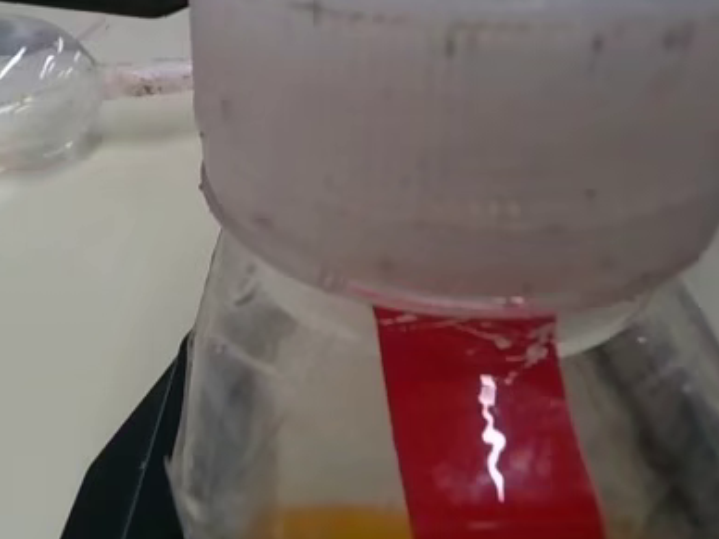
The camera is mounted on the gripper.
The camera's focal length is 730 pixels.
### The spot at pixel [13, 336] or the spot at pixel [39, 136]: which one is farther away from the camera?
spot at pixel [39, 136]

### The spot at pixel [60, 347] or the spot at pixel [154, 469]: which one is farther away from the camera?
spot at pixel [60, 347]

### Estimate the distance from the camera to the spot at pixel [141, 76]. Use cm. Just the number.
36.4

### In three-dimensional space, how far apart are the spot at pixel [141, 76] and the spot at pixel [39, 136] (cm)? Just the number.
6.0

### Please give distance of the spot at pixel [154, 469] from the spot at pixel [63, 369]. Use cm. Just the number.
19.9

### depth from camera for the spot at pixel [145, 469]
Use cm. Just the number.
6.6

